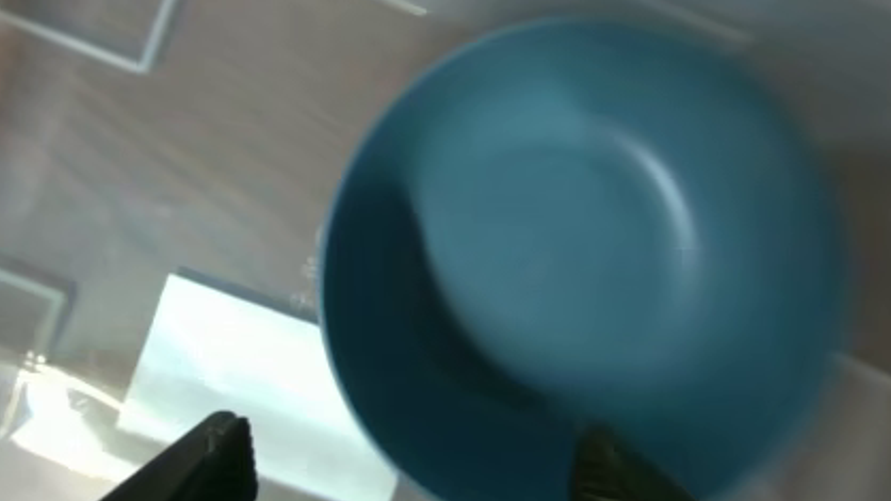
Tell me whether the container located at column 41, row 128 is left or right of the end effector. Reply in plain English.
It's left for the container.
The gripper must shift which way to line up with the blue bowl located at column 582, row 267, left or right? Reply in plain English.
Right, no doubt.
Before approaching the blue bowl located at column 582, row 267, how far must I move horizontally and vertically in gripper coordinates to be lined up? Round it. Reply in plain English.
Move the gripper 7 cm right and 5 cm down.
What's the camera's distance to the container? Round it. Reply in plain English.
I'd estimate 30 cm.
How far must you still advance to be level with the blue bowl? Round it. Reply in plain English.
It's 16 cm.
